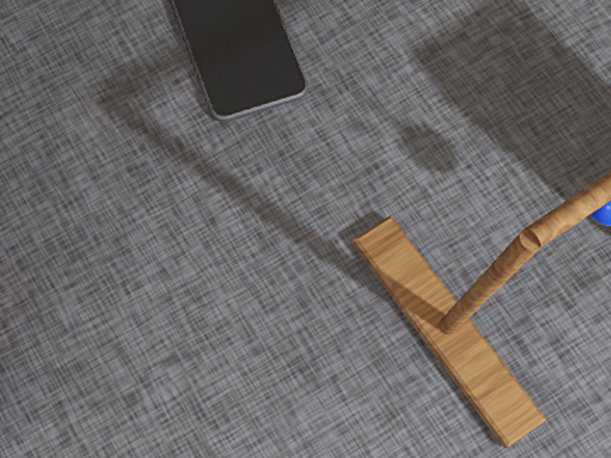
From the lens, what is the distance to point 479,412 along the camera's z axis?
625 mm

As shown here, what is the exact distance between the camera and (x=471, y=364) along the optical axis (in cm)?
62.8

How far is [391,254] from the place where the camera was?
64.7cm

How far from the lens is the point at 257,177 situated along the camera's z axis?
0.669 metres

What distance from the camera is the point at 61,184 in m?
0.656

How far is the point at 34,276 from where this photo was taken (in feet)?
2.081

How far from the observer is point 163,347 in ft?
2.055
